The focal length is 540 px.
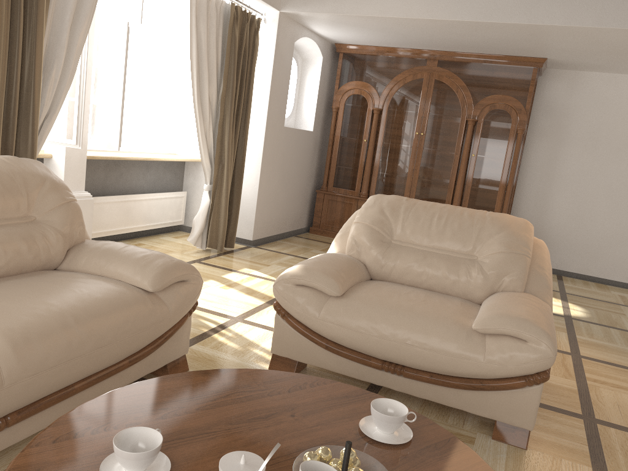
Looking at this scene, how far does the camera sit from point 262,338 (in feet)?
10.2

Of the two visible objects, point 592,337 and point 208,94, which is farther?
point 208,94

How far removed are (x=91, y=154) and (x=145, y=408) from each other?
328 centimetres

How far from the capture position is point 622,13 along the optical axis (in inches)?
163

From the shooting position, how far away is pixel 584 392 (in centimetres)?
300

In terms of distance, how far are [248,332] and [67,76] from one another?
1.89 metres

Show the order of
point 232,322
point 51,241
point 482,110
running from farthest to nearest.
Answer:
point 482,110
point 232,322
point 51,241

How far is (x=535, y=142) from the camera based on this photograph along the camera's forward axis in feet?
20.7

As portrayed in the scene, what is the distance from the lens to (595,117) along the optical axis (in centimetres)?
603

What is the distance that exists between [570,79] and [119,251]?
5546mm

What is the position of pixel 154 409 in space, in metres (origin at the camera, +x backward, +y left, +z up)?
(-1.46, 0.43, -0.47)

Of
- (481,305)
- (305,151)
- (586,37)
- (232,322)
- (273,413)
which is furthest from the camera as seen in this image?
(305,151)

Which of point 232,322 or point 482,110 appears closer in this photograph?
point 232,322

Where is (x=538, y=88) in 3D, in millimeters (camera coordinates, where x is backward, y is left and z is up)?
(-6216, -2569, 1686)

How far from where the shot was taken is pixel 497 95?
586cm

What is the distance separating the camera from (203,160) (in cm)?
484

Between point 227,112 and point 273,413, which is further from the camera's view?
point 227,112

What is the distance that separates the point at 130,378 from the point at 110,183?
2986 millimetres

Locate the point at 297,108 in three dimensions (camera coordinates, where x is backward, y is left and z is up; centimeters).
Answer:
(-652, 20, 152)

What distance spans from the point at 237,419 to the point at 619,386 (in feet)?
8.65

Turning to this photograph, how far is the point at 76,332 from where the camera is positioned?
1.85m

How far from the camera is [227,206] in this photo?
4970 millimetres

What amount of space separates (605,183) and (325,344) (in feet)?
15.9
